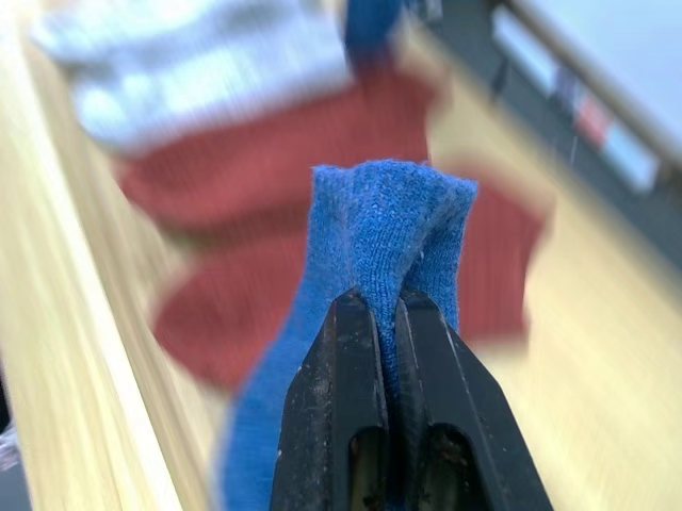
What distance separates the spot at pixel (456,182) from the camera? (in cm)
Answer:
Approx. 9.4 cm.
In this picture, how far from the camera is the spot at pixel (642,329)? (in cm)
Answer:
Approx. 19.5 cm.
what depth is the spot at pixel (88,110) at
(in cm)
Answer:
Approx. 24.7 cm.
